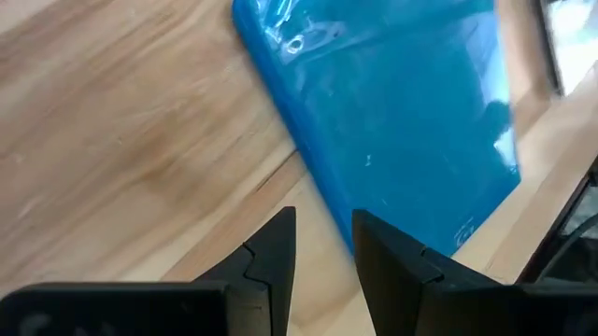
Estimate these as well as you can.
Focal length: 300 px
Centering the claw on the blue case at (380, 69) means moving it 3 centimetres to the right and 5 centimetres up.
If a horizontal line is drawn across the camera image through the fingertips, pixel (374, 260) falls below it.
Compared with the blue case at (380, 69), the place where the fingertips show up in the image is lower.
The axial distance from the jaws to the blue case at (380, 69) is 5 centimetres.
